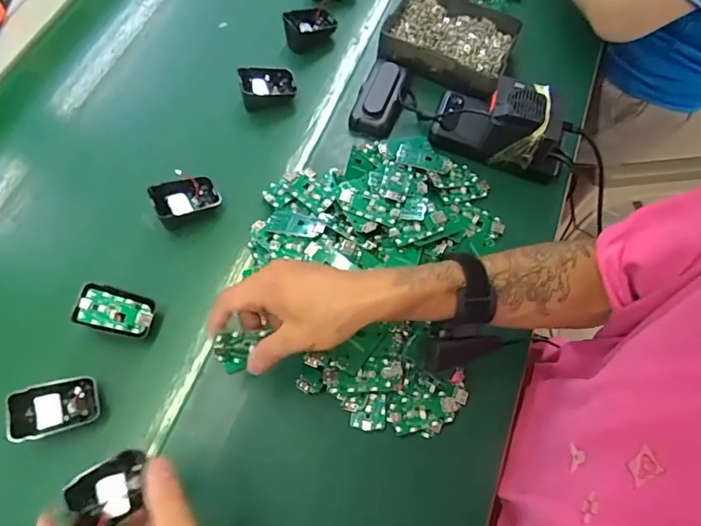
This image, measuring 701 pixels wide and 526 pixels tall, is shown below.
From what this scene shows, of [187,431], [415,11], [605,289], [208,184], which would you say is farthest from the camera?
[415,11]

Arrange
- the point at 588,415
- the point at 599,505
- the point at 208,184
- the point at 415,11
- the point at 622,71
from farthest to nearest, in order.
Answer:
the point at 622,71, the point at 415,11, the point at 208,184, the point at 588,415, the point at 599,505

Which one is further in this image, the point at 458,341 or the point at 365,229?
the point at 365,229

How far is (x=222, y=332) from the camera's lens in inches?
15.82

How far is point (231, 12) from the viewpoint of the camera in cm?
87.9

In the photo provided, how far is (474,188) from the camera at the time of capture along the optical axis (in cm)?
57.1

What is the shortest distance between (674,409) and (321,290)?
0.236m

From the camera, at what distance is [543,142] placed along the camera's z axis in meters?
0.532

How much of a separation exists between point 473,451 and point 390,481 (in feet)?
0.324

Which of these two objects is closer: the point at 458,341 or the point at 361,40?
the point at 458,341

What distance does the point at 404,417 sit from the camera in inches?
18.29

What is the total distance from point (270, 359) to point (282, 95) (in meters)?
0.341

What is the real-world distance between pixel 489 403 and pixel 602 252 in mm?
238

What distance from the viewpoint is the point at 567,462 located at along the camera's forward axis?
369mm

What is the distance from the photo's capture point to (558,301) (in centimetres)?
41.0

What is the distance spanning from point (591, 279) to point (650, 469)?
17.3cm

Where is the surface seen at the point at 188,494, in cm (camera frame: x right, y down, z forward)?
(-15.2, 21.8, 46.0)

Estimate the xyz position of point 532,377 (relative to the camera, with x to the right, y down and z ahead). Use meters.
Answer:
(0.201, 0.127, 0.542)

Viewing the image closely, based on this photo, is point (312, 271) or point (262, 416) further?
point (262, 416)

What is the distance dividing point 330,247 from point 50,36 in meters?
0.548

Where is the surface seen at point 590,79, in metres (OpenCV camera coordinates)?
(0.343, -0.263, 0.701)

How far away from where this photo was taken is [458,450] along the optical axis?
0.540 metres

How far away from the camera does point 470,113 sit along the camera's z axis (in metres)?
0.552
